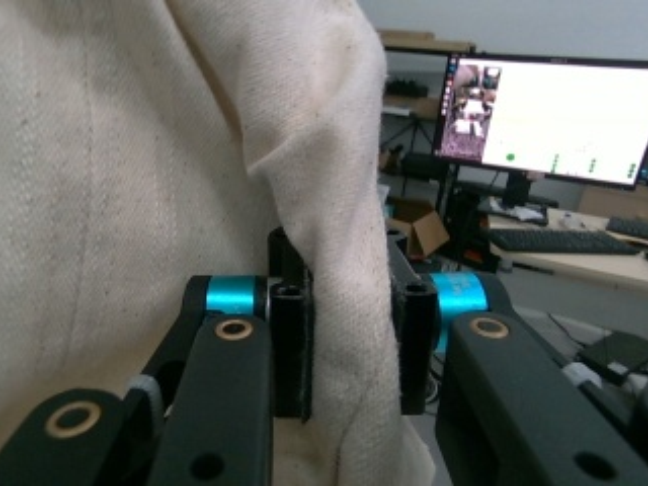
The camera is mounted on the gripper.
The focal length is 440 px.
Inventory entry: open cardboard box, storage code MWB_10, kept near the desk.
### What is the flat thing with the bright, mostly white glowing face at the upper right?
A computer monitor

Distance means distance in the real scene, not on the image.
### Distance of the spot at pixel (406,177) relative to the spot at pixel (414,327)?
301.3 centimetres

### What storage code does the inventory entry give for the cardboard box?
MWB_10

### Give the depth of the spot at pixel (414,327) relative to the camera.
8.7 centimetres

### If I drew a straight line from the spot at pixel (343,345) to the bunched fabric at (345,335), how long would it be?
0.2 centimetres

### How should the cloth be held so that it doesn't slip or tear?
Grip a fold firmly and pull gently

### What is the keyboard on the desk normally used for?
It is used for typing text and commands into a computer.

